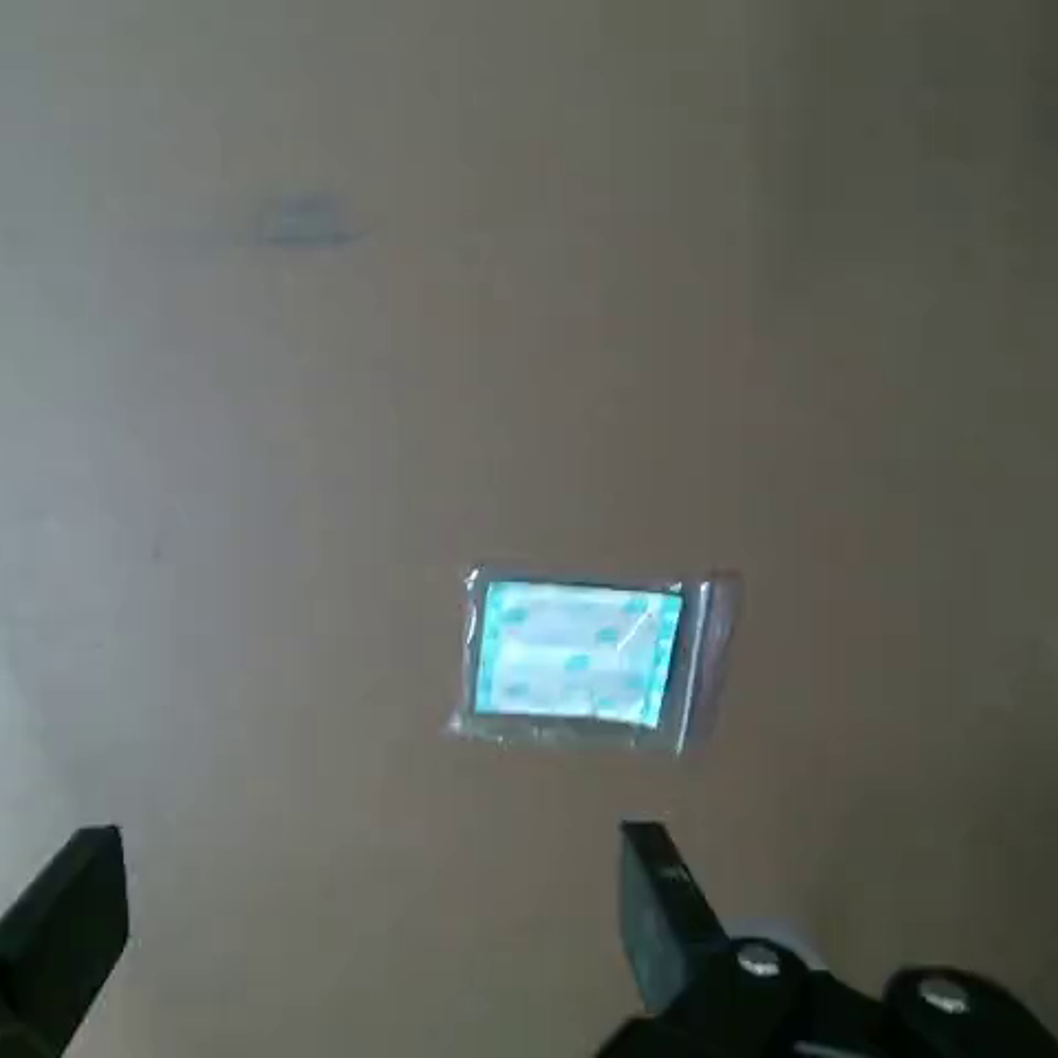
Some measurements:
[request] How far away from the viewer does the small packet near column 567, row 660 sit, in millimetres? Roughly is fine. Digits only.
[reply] 407
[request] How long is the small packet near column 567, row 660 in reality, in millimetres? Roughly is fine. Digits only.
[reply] 124
